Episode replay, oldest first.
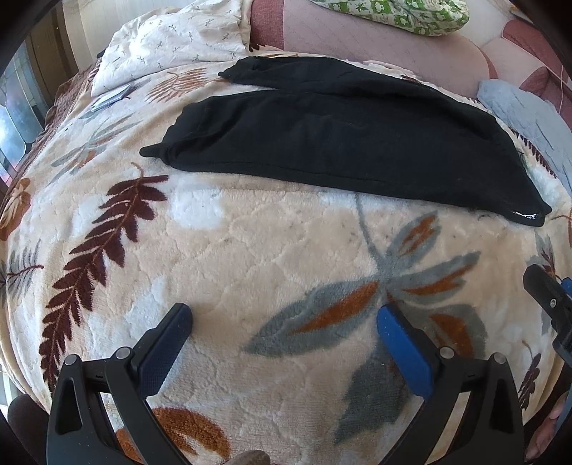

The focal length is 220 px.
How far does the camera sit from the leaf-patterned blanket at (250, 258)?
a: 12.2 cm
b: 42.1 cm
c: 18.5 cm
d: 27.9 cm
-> a
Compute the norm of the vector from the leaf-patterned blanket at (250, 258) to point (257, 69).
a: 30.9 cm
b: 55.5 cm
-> a
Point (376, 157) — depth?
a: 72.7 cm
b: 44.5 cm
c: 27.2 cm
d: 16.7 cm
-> d
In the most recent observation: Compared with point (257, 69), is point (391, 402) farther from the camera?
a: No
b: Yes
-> a
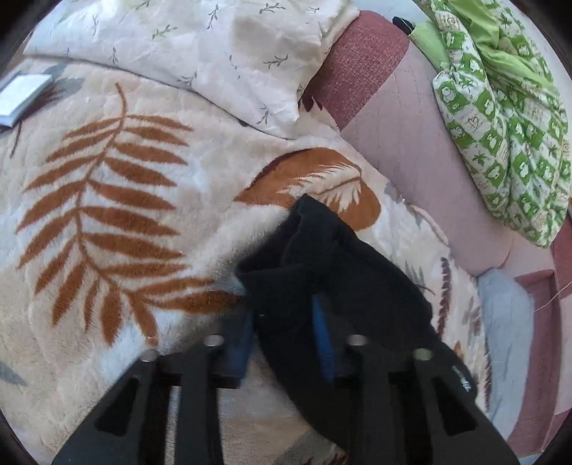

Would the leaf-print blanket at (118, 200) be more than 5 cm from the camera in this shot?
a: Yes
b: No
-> a
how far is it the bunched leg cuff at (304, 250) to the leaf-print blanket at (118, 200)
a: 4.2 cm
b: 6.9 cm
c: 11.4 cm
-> c
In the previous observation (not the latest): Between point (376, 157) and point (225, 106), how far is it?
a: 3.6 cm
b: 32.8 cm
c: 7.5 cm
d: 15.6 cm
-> d
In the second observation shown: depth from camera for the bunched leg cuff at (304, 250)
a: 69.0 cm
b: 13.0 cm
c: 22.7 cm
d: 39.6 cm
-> b
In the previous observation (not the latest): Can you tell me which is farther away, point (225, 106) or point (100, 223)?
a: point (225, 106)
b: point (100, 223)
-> a
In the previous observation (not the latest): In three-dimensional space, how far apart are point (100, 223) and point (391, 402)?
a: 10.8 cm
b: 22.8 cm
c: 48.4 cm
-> b
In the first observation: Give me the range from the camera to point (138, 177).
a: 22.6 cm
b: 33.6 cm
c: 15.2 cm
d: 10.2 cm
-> c
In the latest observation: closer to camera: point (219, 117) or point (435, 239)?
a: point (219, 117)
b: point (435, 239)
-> a
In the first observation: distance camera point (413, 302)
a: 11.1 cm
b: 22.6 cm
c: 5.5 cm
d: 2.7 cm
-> a
